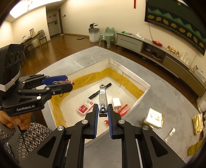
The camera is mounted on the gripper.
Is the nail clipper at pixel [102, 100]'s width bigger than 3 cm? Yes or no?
No.
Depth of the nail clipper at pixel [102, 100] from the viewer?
Approx. 0.132 m.
